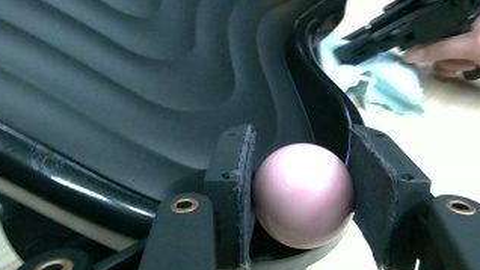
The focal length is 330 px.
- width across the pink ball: 28 millimeters
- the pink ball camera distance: 89 millimeters
